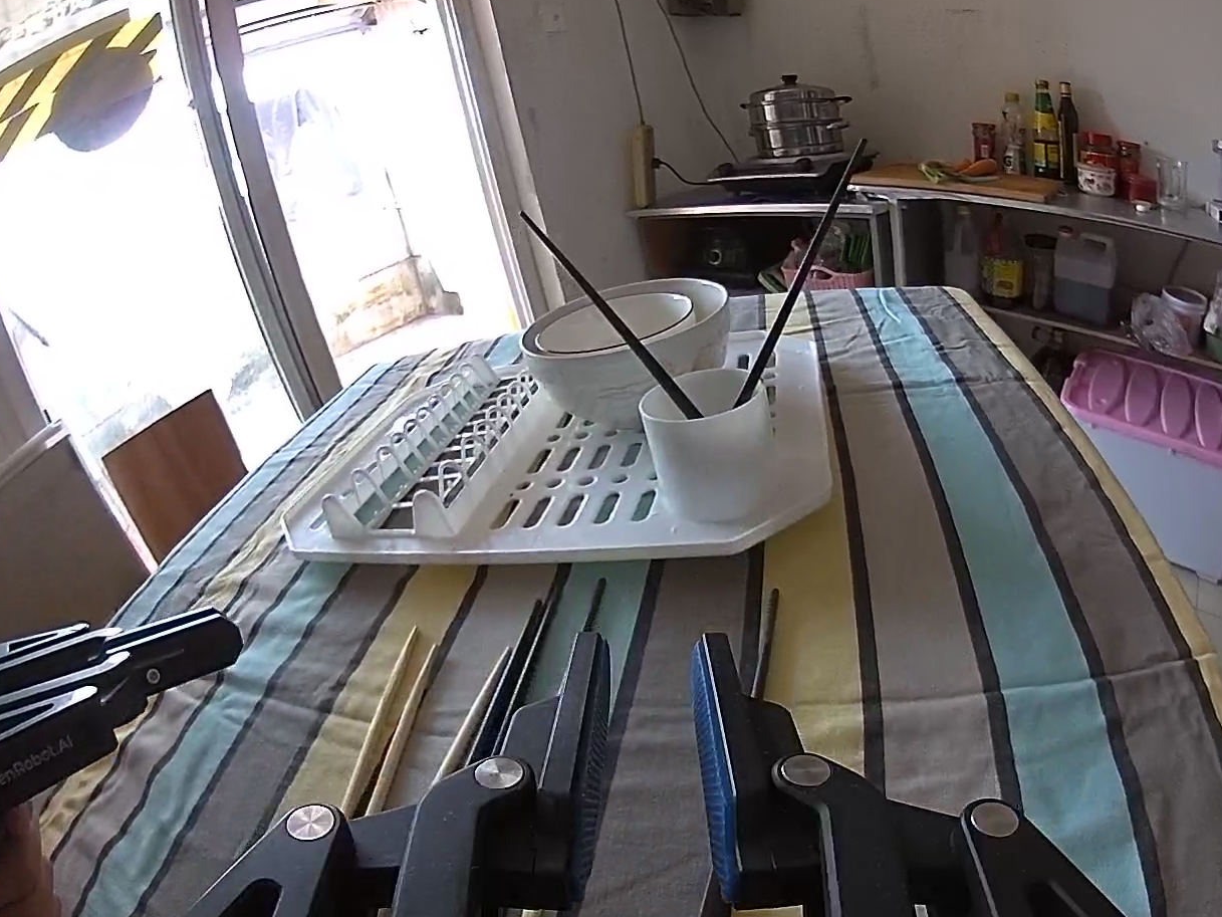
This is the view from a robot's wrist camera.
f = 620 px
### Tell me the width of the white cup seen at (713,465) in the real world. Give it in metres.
0.064m

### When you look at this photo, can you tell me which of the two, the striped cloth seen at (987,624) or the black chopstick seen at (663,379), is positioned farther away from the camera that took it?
The black chopstick is further away.

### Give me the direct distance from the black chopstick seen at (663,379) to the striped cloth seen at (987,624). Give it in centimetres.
Around 21.6cm.

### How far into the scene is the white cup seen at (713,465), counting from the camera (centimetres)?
Somewhere near 31.2cm.

